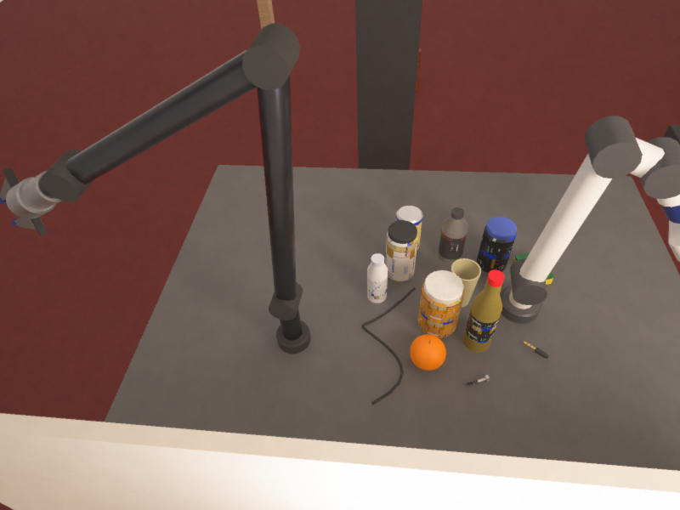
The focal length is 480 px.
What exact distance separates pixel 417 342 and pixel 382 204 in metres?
0.524

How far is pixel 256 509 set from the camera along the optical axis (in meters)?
0.626

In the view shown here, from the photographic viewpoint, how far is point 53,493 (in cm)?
67.1

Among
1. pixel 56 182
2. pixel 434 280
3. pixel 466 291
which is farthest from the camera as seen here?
pixel 466 291

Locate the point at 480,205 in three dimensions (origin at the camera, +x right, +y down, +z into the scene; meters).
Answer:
(0.411, -0.145, 1.400)

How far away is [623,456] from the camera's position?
0.910 m

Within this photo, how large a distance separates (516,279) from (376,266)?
310 mm

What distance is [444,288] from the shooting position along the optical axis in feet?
3.338

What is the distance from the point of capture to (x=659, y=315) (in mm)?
1118

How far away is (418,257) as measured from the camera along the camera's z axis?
4.172 ft

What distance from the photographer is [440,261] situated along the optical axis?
126.0 centimetres

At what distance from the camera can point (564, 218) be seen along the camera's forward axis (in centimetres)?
90.0

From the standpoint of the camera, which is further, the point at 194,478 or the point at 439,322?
the point at 439,322

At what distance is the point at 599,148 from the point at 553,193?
2.244 feet

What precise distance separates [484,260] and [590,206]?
1.180ft

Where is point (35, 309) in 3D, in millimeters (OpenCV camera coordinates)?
(-1477, 266, 2327)

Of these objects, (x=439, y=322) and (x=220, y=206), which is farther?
(x=220, y=206)
